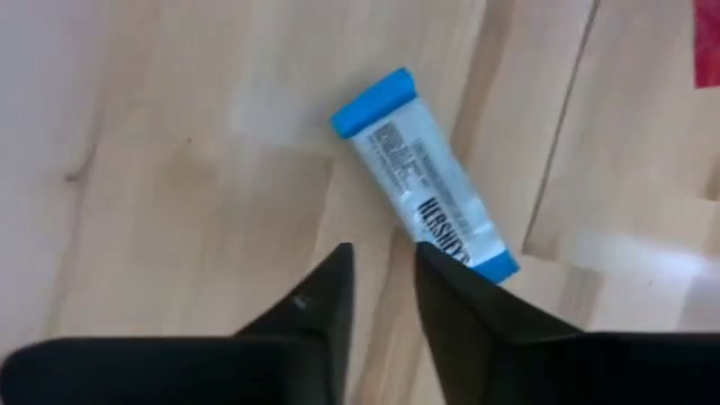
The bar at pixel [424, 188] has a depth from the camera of 14.1 cm.
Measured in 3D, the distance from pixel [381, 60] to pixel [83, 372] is 13.6 cm.
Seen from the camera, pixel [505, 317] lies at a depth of 6.5 cm.
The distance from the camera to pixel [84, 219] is 14.0 cm.
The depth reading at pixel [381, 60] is 14.5 cm.
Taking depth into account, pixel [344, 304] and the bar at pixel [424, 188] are 7.8 cm apart.
